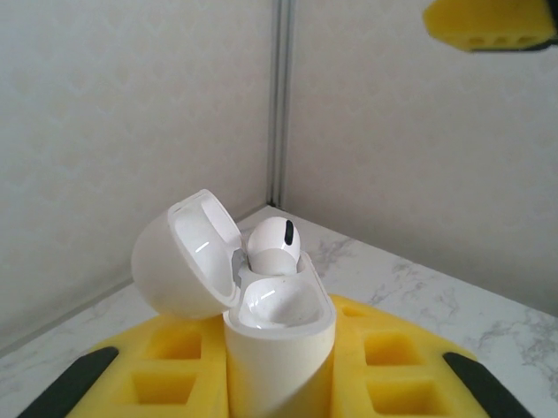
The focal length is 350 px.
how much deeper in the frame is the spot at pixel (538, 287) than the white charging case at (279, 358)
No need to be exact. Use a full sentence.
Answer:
Compared with the white charging case at (279, 358), the spot at pixel (538, 287) is farther from the lens by 57 cm.
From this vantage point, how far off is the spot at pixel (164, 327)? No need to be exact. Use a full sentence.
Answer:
The z-distance from the camera to the spot at pixel (164, 327) is 7 cm.
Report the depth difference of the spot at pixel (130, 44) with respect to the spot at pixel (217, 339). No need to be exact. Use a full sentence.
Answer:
The camera's distance to the spot at pixel (130, 44) is greater than its distance to the spot at pixel (217, 339) by 41 cm.
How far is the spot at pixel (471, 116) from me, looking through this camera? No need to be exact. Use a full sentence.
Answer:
In camera coordinates, the spot at pixel (471, 116) has a depth of 60 cm.
